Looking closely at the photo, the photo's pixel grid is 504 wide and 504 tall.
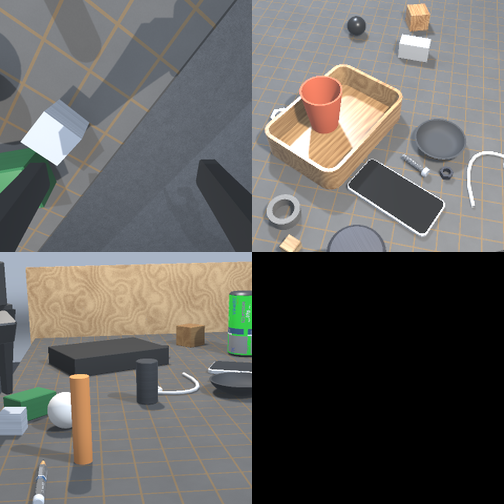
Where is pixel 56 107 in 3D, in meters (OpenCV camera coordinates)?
(-0.044, -0.011, 0.109)

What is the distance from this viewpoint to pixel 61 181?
0.149 metres

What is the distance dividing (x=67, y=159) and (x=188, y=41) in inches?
4.73

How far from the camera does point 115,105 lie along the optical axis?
123mm

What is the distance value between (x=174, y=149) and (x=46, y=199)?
113.5cm

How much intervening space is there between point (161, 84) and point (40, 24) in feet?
0.271

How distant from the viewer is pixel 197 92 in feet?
3.408

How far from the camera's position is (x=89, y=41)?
107 millimetres

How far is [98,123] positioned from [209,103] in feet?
3.548

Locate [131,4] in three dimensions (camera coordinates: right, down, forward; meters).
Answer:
(0.003, -0.069, 0.100)

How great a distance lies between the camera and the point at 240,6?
0.870 m

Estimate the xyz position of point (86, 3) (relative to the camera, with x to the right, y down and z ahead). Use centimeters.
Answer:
(-2.3, -6.9, 9.9)

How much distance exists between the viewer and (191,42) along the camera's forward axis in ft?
0.354

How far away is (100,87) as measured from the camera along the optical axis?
11.8 cm

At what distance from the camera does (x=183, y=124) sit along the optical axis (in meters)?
1.118

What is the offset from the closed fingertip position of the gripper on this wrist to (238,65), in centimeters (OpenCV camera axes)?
(62.8, -36.2, 89.0)

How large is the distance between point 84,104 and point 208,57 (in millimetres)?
1031

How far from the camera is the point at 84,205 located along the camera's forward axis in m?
1.382

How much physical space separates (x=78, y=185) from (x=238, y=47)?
112.6cm
